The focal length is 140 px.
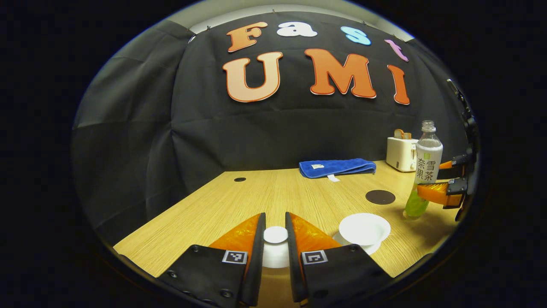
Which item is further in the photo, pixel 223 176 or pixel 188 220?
pixel 223 176

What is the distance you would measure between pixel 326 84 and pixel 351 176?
509mm

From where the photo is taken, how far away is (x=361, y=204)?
298mm

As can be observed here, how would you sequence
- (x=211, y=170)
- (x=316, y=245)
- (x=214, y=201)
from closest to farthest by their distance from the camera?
(x=316, y=245)
(x=214, y=201)
(x=211, y=170)

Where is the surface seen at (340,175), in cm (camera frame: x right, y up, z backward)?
(29.5, -9.5, -55.2)

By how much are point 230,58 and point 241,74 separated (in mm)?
151

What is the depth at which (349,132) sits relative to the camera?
623 mm

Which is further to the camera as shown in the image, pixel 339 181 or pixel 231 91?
pixel 231 91

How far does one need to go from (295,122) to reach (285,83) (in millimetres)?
227

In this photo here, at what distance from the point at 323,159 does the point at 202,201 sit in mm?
595

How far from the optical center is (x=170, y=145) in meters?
0.588

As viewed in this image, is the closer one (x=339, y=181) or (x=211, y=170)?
(x=339, y=181)

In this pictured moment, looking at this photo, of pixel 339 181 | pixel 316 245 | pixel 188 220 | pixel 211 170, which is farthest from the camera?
pixel 211 170

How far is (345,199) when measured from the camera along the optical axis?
13.63 inches

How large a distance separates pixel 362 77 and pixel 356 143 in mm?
425

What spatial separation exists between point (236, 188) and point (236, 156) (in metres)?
0.248

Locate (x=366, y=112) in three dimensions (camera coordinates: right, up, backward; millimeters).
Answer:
(494, 263, -570)

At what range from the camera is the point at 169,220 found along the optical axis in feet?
0.788

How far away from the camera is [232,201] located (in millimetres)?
390

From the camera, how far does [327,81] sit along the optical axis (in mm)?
548

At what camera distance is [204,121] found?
63.1cm

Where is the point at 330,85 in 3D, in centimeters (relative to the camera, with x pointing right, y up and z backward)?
(28.0, 39.8, -55.5)

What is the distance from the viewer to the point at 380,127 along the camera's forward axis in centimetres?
56.7
